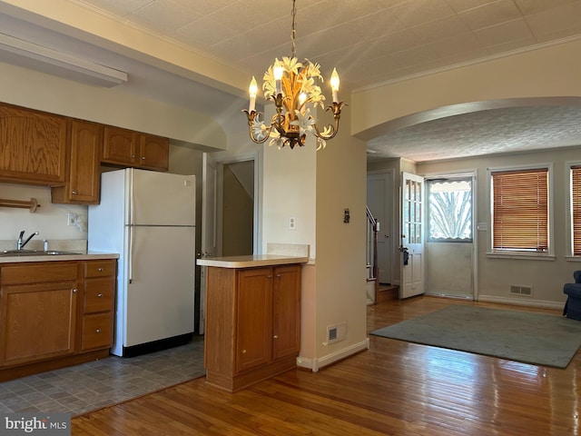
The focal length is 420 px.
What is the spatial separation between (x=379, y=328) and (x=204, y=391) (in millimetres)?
2692

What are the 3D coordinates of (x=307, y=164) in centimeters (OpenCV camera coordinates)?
(14, -46, 359)

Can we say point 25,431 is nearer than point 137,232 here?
Yes

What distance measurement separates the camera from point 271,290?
326 cm

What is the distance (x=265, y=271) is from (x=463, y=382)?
1751 millimetres

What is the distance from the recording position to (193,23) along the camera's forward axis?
263 cm

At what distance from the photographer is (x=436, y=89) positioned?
3416 millimetres

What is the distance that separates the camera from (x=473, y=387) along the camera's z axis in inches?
123

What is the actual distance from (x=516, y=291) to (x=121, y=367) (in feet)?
20.3

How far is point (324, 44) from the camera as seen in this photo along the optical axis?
9.59ft

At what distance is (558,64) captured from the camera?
2900mm

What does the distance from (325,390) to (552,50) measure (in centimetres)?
288

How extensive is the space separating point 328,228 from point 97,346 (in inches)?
88.8

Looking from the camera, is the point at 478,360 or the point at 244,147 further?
the point at 244,147

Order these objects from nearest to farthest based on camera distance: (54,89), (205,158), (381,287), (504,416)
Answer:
(504,416) < (54,89) < (205,158) < (381,287)

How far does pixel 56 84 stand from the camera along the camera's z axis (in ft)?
11.9

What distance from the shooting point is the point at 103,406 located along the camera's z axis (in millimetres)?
2672

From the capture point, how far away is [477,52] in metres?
3.06

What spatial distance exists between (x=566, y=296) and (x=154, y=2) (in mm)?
7005

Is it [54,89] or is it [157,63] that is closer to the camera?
[157,63]

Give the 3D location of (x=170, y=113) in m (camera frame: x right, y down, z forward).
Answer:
(-1.29, -1.11, 4.46)

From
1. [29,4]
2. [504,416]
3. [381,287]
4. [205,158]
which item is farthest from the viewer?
[381,287]

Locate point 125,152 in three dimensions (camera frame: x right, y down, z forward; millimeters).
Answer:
(-1618, -646, 4102)
